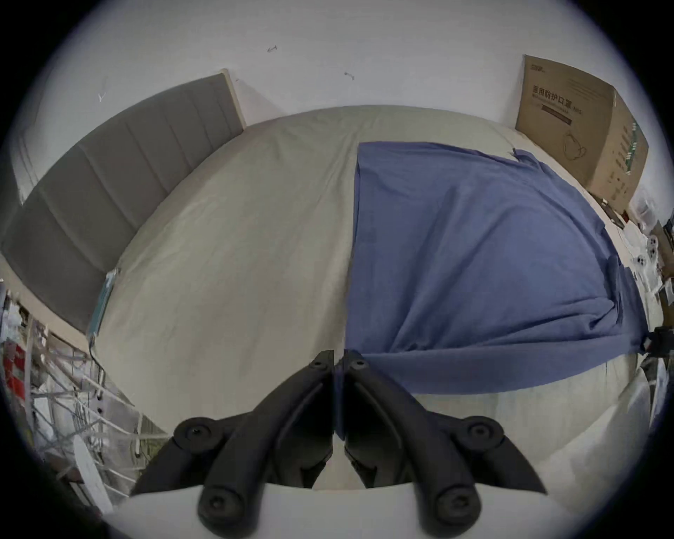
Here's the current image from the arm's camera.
Does pixel (285, 345) lie beyond 30 cm of the camera?
1. No
2. Yes
Answer: 1
Pixel (379, 351) closer than 8.9 cm to the lens?
1. No
2. Yes
Answer: 1
Which lies at the greater depth: pixel (462, 280) or pixel (182, 192)?
1. pixel (182, 192)
2. pixel (462, 280)
Answer: 1
Please verify whether the lens is less than 9 cm from pixel (374, 244).
1. No
2. Yes
Answer: 1
